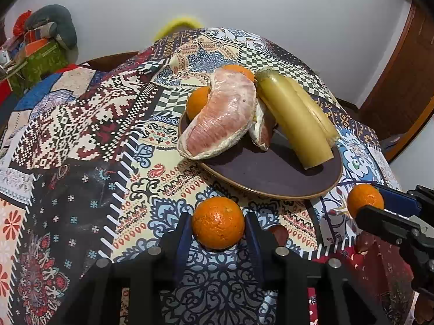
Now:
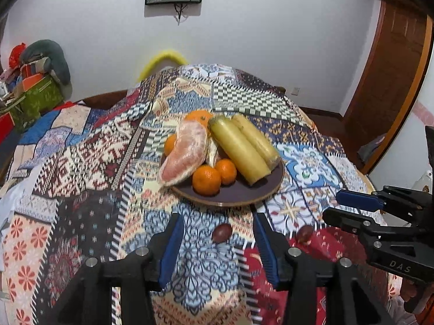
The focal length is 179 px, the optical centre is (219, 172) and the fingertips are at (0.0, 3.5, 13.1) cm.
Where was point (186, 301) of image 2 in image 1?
out of view
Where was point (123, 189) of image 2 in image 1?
[121, 160]
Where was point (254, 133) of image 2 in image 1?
[309, 101]
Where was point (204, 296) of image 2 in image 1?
out of view
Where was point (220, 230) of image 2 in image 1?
[277, 234]
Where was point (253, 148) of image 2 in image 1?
[312, 119]
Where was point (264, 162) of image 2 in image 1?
[325, 141]
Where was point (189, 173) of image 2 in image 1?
[230, 141]
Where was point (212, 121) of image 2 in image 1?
[262, 75]
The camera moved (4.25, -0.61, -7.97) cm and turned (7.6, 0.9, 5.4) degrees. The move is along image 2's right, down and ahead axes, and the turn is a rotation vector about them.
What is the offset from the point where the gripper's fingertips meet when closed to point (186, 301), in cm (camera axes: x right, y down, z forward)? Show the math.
Same point in image 1: out of view, so can't triangulate
Estimated depth ≈ 13.7 cm
Right of the camera ≈ -3.2 cm
Down from the camera ≈ 12.4 cm
From the fingertips = (right, down, depth) - fingertips = (-3.2, 12.4, 13.7) - (0.0, 3.5, 13.1) = (-3.2, 8.9, 0.6) cm
Between the fingers? no
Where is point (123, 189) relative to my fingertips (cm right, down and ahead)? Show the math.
Same point in image 1: (121, 160)
Lens distortion: too large to triangulate
Estimated depth ≈ 21.9 cm
Right of the camera ≈ -13.1 cm
Down from the camera ≈ 2.3 cm
From the fingertips = (right, down, depth) - fingertips = (-13.1, 2.3, 21.9) - (0.0, 3.5, 13.1) = (-13.1, -1.2, 8.8) cm
Between the fingers? no
